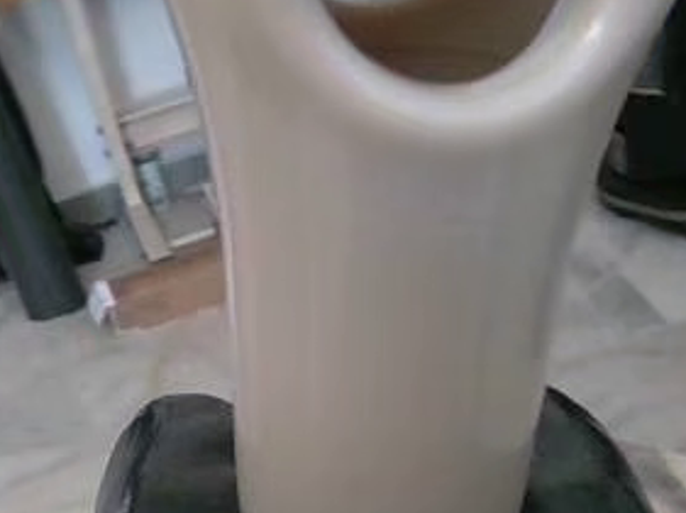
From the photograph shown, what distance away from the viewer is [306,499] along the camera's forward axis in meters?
0.063

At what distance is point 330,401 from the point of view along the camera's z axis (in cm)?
5.9

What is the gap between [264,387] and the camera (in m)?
0.061

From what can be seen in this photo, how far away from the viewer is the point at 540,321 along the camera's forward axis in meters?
0.062

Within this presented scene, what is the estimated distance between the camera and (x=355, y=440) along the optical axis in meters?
0.060

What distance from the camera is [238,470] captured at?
0.068m
